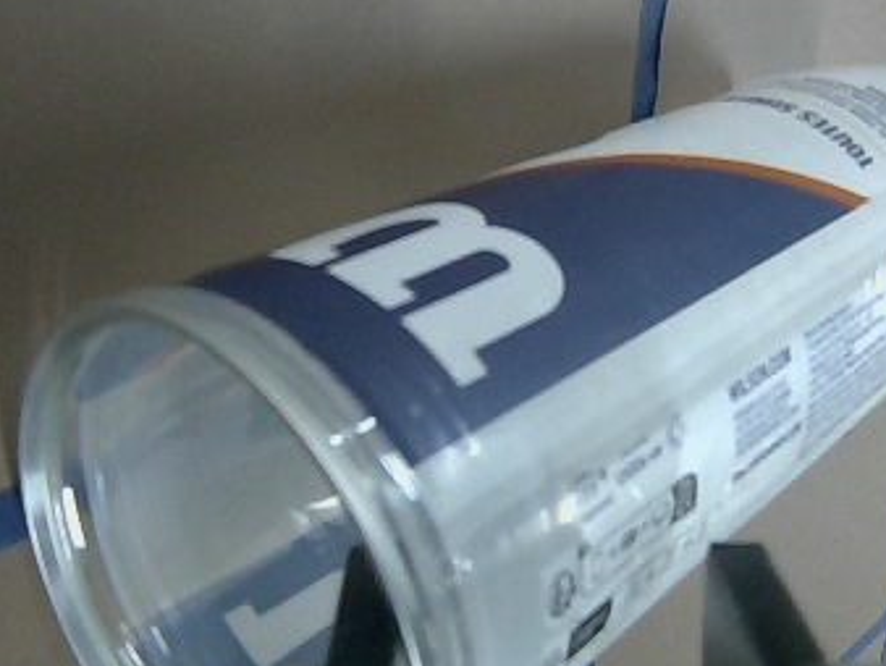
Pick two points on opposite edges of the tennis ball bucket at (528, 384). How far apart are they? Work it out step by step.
True size ≈ 6.8 cm
Opposite edges: (462, 189), (613, 639)
Apparent size = √((613 - 462)² + (639 - 189)²) = 475 px
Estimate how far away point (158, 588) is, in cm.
18.3
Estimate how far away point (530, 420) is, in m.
0.151
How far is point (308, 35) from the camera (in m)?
0.199
